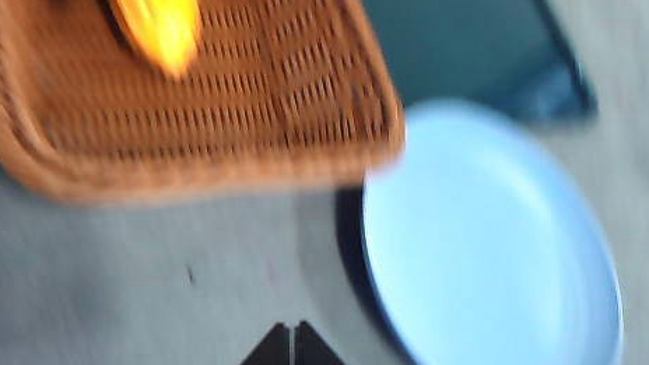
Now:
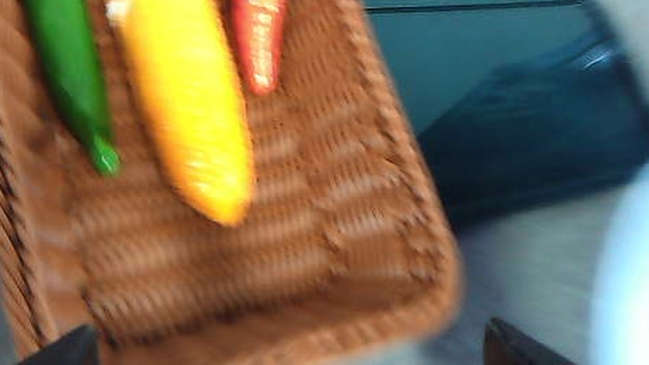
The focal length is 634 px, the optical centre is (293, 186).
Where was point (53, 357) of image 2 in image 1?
on the gripper
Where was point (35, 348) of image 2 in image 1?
[2, 112]
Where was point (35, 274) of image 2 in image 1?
[4, 49]
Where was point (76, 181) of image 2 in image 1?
[39, 20]
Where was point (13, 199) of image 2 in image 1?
out of view
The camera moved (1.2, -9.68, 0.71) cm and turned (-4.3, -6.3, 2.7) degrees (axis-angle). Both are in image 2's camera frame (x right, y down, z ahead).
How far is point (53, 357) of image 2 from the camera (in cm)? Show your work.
Same point in image 1: it moves with the camera, so can't triangulate
Depth ~ 10.6 cm
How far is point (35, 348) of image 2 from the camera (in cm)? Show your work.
Same point in image 1: (2, 112)
Lens distortion: small
Without the rotation = (2, 112) rotated by (4.3, 6.3, -2.7) degrees = (76, 79)
Parallax in y = 79 - 348 = -269 px
Pixels from centre = 79 - 186 = -107 px
Depth = (focal length * move down - pixels from centre * move ahead) / parallax = (634 * (-9.68) - (-107) * 0.71) / (-269) = (-6137.12 - (-75.97)) / (-269) = -6061.15 / (-269) = 22.5 cm
